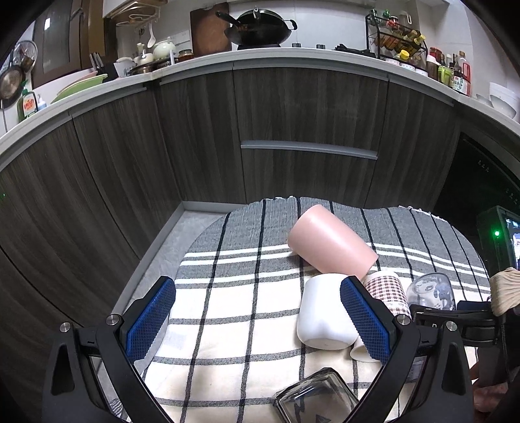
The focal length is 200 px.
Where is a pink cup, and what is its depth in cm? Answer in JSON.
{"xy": [320, 238], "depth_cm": 22.6}
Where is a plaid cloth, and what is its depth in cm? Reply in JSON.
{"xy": [231, 348], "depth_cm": 18.7}
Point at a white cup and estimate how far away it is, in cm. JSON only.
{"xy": [324, 326], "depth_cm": 15.1}
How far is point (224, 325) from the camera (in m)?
0.21
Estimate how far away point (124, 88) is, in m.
0.50
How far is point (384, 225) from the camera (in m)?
0.31
